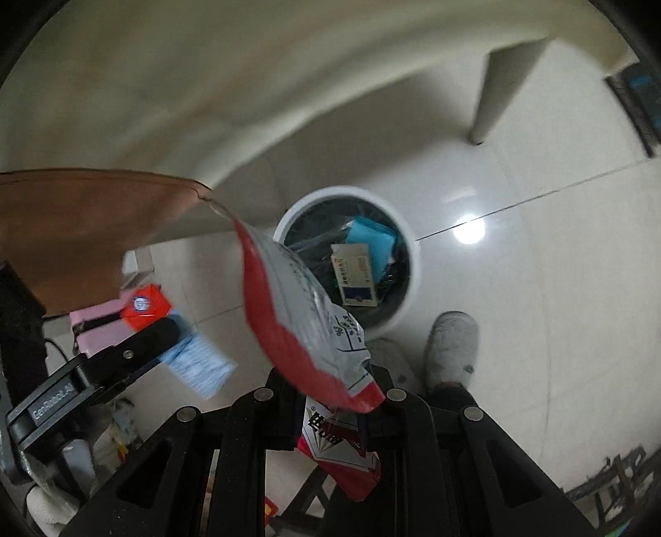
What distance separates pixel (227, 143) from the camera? 6.8 inches
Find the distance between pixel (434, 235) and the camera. 21.0 inches
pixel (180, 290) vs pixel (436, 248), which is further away Pixel (180, 290)
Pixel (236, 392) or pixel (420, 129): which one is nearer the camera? Pixel (420, 129)
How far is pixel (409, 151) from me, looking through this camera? 20.2 inches
